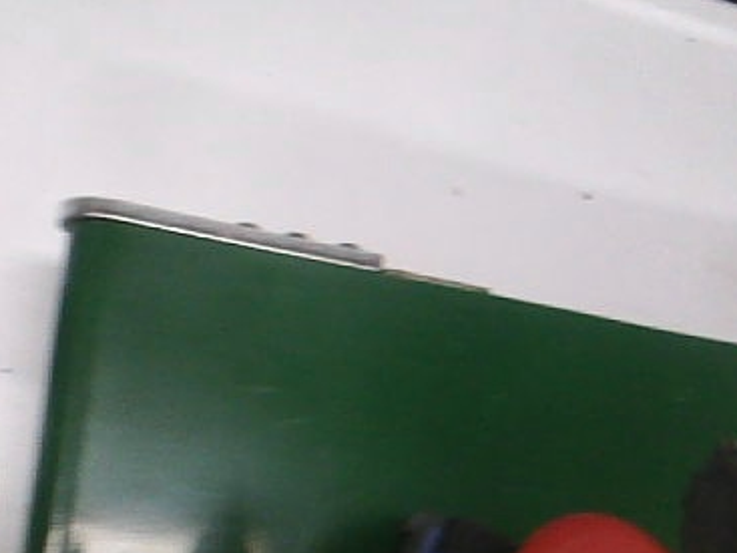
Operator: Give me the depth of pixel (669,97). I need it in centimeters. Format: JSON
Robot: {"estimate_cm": 40.4}
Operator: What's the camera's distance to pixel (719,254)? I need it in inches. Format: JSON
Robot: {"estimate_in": 15.3}
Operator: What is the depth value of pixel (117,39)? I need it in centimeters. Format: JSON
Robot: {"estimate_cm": 32.5}
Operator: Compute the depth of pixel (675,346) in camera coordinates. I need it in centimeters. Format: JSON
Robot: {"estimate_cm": 28.5}
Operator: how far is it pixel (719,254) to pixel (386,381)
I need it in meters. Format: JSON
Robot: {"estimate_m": 0.194}
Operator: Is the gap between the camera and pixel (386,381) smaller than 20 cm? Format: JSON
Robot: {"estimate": false}
